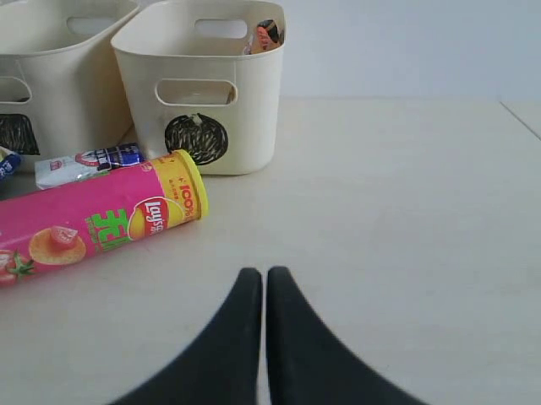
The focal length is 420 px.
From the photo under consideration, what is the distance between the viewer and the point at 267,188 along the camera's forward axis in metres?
0.47

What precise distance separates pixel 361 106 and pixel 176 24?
30.4cm

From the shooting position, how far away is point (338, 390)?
62 millimetres

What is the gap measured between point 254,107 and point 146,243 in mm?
174

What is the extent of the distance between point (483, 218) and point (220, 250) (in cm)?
27.0

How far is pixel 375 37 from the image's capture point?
0.62m

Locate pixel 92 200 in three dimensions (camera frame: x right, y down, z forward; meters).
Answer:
(-0.148, 0.013, 0.351)

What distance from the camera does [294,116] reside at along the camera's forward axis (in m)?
0.63

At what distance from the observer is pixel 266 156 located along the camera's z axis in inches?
19.47

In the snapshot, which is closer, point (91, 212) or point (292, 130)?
point (91, 212)

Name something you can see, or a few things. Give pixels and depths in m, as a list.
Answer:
- pink cylinder [92, 224]: 0.346 m

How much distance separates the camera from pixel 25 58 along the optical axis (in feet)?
1.28

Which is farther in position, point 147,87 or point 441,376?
point 147,87

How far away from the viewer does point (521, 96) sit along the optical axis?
677 millimetres

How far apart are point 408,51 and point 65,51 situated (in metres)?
0.47

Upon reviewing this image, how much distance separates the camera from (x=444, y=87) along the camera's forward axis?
0.67 metres

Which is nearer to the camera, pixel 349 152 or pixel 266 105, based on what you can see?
pixel 266 105

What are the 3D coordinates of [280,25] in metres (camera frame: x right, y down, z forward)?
(0.014, -0.201, 0.528)
